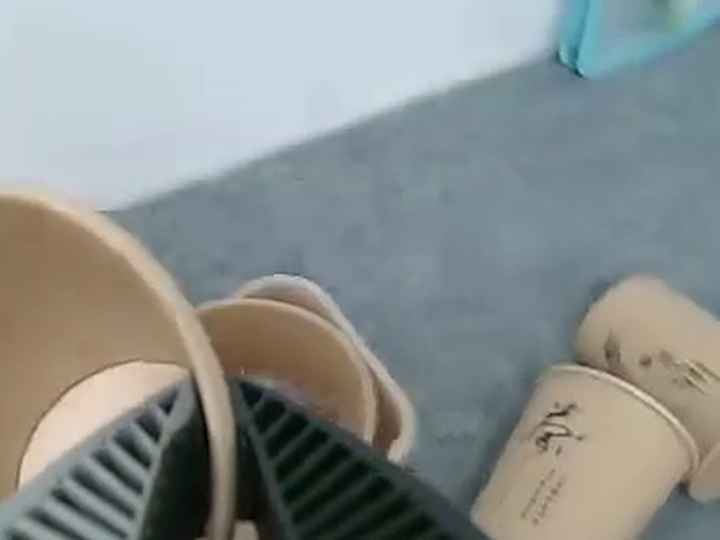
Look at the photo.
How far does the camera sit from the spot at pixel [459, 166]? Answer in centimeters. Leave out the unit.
54.7

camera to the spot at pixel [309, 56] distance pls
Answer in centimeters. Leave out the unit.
55.3

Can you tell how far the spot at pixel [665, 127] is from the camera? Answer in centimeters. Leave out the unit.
58.4

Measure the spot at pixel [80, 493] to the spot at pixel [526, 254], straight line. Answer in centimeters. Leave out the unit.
42.7

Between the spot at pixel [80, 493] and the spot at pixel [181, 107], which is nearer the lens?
spot at pixel [80, 493]

